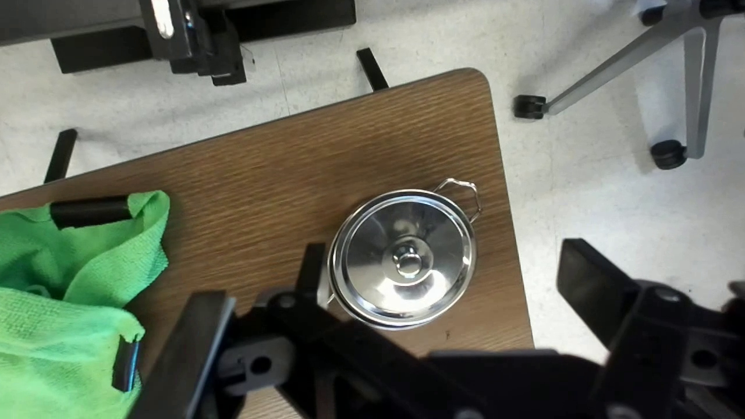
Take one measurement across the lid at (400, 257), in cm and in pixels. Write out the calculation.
True size ≈ 9.6 cm
Edges: (340, 227), (465, 290)
Apparent size = √((465 - 340)² + (290 - 227)²) = 140 px
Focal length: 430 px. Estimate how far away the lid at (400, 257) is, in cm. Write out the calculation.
Distance = focal length × true size / apparent size = 430 × 9.6 / 140 = 29.5 cm
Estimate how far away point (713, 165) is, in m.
1.047
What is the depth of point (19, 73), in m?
0.904
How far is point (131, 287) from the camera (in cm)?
28.2
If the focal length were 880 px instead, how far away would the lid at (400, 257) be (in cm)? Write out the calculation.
Distance = focal length × true size / apparent size = 880 × 9.6 / 140 = 60.3 cm
